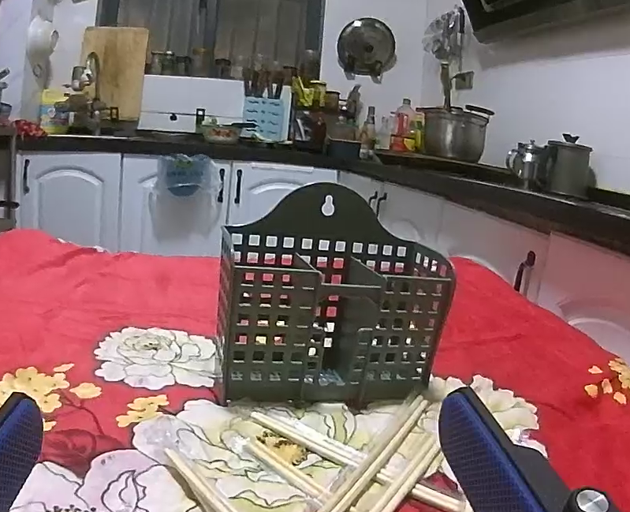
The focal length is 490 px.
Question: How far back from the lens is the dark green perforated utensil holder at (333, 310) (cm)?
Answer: The camera is 37.5 cm from the dark green perforated utensil holder at (333, 310).

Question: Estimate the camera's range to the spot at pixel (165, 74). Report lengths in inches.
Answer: Roughly 86.3 in.

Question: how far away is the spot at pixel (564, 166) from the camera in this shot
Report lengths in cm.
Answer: 122.2 cm.

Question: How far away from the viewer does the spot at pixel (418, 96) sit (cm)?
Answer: 239.6 cm or so.

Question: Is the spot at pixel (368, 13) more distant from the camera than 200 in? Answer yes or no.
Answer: No.

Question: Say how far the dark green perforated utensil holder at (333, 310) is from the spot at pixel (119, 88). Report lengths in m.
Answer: Looks like 2.112 m.

